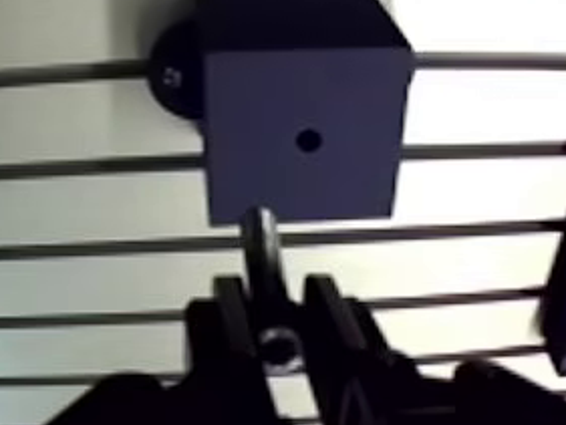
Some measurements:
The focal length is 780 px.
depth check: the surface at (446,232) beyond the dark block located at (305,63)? Yes.
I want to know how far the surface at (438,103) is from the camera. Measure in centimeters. That's 36.6 centimeters.
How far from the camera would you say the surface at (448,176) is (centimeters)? Roughly 39.2 centimeters from the viewpoint.
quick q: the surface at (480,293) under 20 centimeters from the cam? No.
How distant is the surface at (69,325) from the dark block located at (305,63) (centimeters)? 22.9 centimeters or so.
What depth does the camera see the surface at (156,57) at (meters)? The camera is 0.324 meters from the surface at (156,57).
